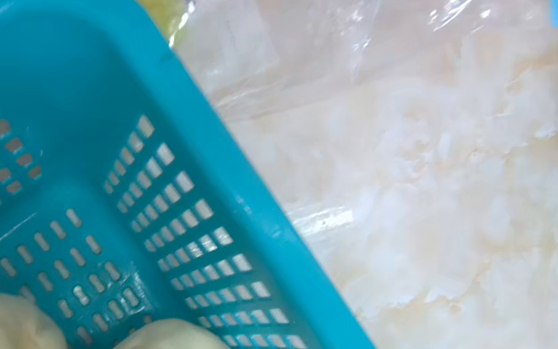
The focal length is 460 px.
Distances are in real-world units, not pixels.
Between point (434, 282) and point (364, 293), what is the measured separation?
0.153 feet

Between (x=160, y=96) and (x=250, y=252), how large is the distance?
0.05 metres

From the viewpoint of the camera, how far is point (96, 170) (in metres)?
0.20

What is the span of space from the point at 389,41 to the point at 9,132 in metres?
0.22

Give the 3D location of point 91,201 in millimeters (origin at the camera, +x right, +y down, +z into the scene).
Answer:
(-91, 13, 214)

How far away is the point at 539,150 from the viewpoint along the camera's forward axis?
322mm

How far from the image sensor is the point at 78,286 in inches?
8.22

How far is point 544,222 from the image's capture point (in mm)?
315

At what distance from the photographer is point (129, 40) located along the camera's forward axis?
0.13 metres

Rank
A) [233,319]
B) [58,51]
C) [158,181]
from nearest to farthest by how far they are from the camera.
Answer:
[58,51]
[158,181]
[233,319]

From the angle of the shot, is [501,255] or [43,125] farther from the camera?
[501,255]

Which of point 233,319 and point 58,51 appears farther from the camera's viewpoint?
point 233,319

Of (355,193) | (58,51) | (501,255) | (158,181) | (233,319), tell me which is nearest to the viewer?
(58,51)

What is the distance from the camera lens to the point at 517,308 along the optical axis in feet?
0.97

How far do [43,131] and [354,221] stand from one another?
6.65 inches

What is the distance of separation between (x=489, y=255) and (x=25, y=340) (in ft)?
0.86

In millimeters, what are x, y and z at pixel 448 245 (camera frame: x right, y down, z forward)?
(100, 41, 287)

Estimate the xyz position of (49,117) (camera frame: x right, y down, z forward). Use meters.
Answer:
(-0.086, -0.020, 0.167)

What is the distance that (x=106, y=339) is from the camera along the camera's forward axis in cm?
20.9

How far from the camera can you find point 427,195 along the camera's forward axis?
287 mm

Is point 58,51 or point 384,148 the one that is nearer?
point 58,51

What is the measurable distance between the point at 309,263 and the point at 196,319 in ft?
0.31

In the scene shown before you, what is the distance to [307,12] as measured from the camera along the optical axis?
277 millimetres
